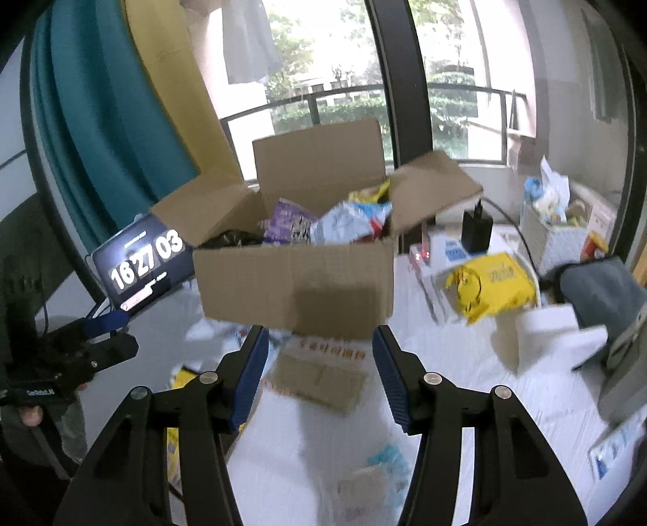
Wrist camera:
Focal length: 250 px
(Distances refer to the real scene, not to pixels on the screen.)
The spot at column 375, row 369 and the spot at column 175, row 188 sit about 19.5 inches from each other.
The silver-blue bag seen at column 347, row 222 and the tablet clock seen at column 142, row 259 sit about 17.7 inches from each other.
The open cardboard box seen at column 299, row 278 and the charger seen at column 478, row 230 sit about 10.9 inches from each other.
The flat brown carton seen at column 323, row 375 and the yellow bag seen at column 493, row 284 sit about 8.9 inches from each other.
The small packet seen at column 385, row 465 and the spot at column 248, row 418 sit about 6.2 inches from each other.
